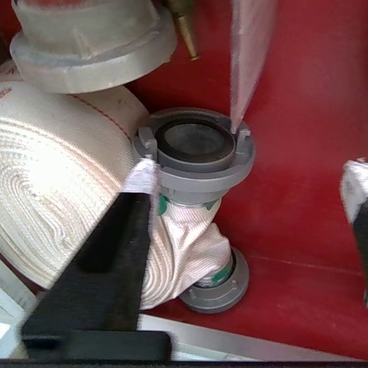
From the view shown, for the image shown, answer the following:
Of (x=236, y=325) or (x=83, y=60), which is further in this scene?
(x=236, y=325)

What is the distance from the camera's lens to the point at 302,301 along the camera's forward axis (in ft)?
1.444

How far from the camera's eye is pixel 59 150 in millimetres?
255

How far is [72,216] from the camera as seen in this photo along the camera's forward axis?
1.044 feet

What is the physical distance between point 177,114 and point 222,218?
18.5 centimetres

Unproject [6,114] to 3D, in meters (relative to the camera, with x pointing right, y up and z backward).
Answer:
(-0.121, 0.049, -0.249)

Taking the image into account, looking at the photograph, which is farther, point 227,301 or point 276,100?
point 227,301

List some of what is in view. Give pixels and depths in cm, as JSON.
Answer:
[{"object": "rolled hose", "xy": [30, 174], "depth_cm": 28.1}, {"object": "grey coupling", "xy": [193, 148], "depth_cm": 29.4}]

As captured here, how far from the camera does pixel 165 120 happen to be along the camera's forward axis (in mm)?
316

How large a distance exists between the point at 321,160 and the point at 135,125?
0.193 m

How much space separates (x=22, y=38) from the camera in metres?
0.227

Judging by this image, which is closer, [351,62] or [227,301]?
[351,62]

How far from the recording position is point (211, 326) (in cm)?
43.4

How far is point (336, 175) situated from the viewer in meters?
0.348

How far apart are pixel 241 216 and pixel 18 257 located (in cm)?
26.6

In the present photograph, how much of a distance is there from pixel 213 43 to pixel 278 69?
0.205 feet

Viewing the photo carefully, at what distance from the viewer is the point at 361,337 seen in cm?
39.1

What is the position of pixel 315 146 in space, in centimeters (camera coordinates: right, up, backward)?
(13.6, 3.9, -32.9)
